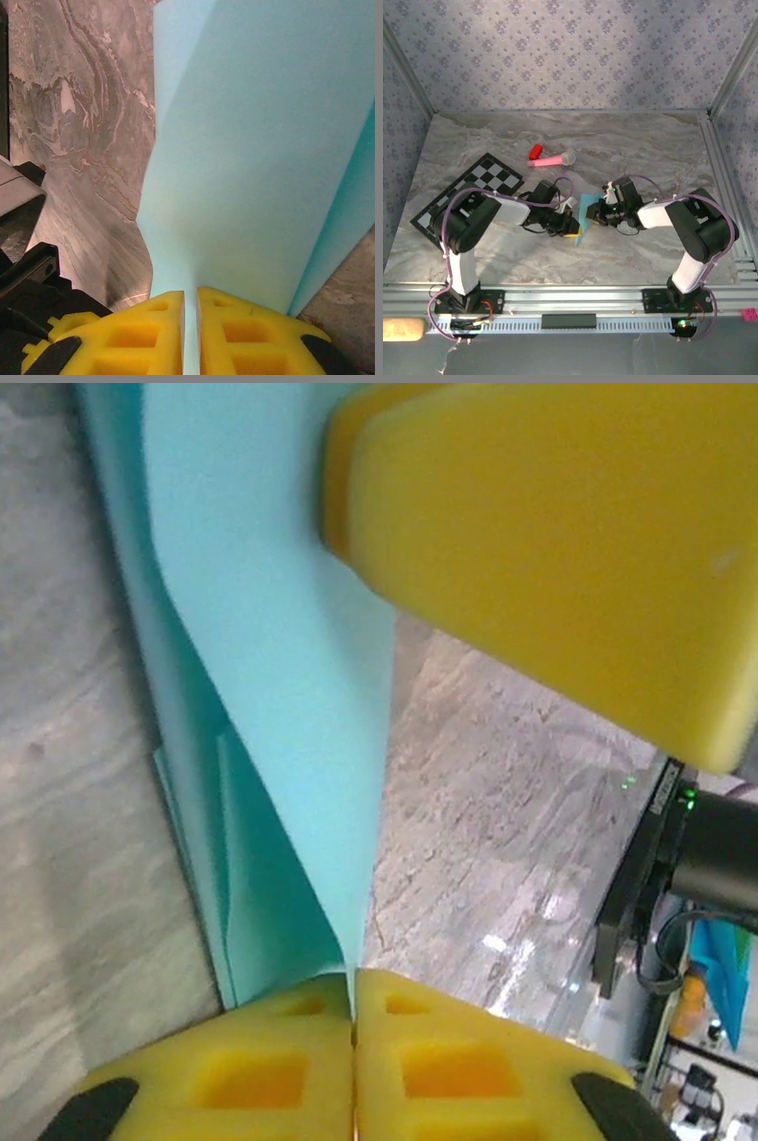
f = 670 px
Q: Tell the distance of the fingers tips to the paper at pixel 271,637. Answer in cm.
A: 5.4 cm.
